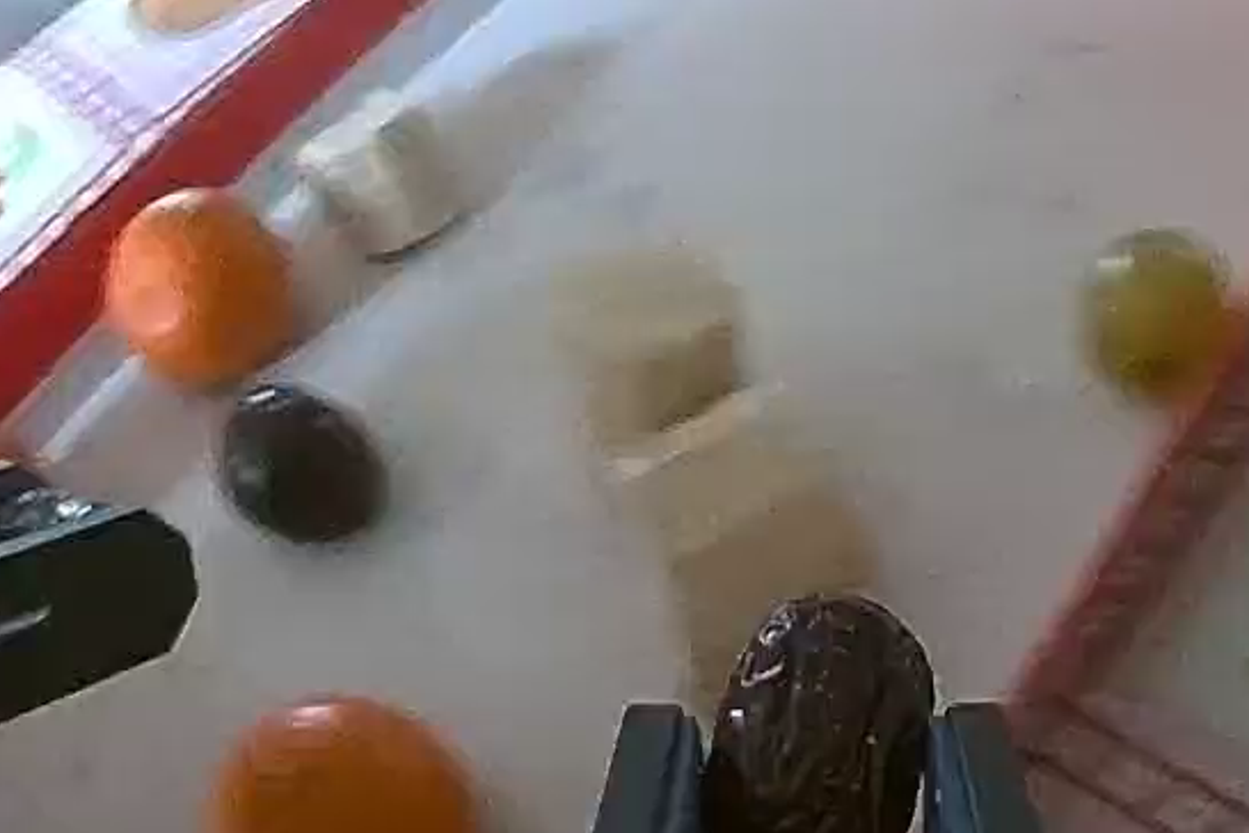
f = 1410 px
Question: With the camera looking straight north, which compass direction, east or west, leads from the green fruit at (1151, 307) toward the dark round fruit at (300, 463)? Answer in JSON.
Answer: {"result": "west"}

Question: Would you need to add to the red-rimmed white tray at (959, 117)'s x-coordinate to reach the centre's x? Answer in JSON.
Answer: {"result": "no"}

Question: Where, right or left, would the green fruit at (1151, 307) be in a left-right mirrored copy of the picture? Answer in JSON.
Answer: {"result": "left"}

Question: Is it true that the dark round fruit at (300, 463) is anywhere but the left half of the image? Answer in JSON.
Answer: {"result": "no"}

